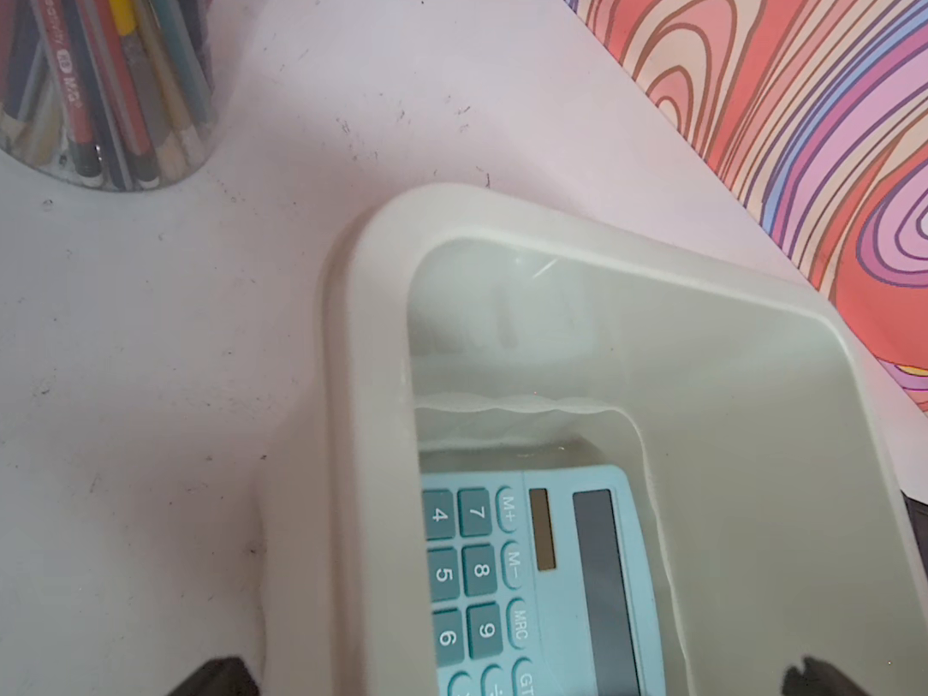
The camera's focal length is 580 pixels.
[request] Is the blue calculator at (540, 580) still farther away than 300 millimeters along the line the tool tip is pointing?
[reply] no
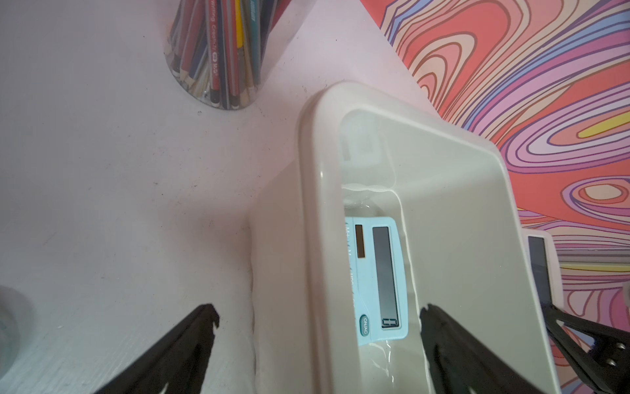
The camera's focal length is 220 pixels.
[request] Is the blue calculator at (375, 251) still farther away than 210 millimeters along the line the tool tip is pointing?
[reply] no
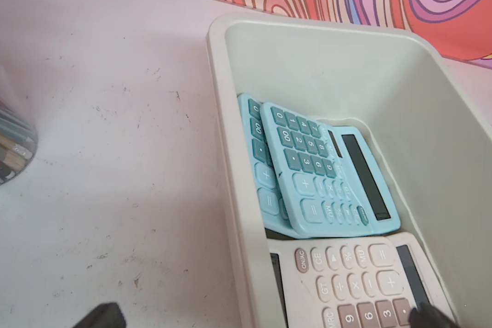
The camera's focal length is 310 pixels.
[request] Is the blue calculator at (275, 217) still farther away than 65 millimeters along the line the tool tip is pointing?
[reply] yes
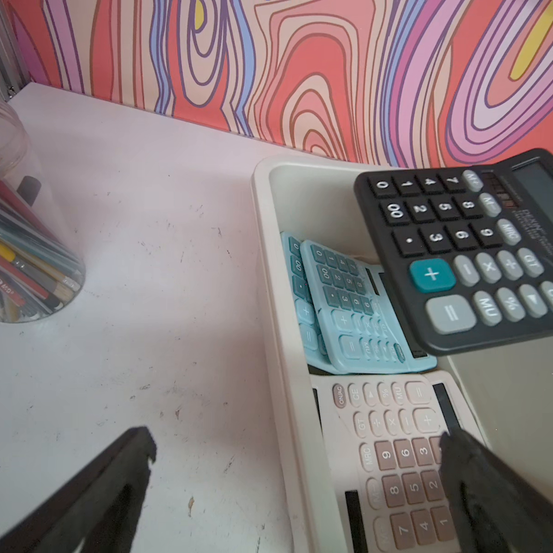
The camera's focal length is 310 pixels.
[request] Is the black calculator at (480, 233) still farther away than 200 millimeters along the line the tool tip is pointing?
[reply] no
